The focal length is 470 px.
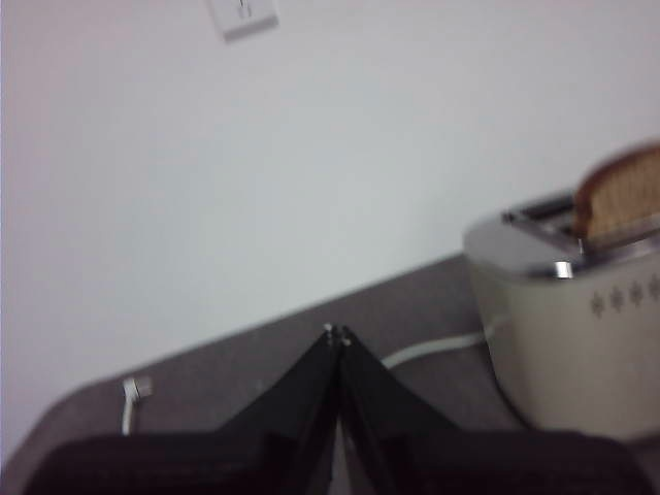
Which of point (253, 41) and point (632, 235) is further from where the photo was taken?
point (253, 41)

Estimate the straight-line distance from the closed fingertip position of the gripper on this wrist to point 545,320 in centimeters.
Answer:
24.3

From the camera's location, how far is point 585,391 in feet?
1.117

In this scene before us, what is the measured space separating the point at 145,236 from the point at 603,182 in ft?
2.138

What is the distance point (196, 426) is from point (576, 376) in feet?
1.488

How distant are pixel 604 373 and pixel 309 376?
1.014 feet

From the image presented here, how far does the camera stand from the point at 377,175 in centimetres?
78.7

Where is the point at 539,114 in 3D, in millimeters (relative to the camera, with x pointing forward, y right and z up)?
(797, 342, 226)

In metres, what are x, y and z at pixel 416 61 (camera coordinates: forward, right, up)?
(0.738, 0.123, 0.294)

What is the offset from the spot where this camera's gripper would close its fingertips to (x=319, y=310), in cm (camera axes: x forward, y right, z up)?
(65.6, -3.1, -7.9)

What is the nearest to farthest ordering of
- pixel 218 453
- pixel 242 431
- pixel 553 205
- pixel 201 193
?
pixel 218 453 → pixel 242 431 → pixel 553 205 → pixel 201 193

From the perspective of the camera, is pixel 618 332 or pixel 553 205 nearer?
pixel 618 332

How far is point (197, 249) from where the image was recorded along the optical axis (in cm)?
77.3

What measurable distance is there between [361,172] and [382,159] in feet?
0.133

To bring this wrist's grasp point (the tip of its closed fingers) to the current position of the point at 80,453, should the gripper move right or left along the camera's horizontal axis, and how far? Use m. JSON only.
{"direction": "left", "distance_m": 0.030}

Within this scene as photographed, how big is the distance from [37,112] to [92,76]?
94 mm

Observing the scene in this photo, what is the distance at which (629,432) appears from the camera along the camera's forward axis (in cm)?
35.0

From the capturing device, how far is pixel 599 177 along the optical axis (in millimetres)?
322

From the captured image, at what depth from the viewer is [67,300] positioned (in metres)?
0.758

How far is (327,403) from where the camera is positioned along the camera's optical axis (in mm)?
106

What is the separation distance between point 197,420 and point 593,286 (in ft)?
1.644

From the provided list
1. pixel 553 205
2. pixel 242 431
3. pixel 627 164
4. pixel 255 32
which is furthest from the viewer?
pixel 255 32

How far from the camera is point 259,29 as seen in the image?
27.28 inches

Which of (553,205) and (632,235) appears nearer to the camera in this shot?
(632,235)

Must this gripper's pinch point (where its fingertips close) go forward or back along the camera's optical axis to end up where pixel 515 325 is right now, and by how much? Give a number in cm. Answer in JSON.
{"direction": "forward", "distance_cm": 22.0}

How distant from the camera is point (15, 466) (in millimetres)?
635

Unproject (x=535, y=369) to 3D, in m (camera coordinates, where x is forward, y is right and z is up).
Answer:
(0.354, 0.149, -0.092)
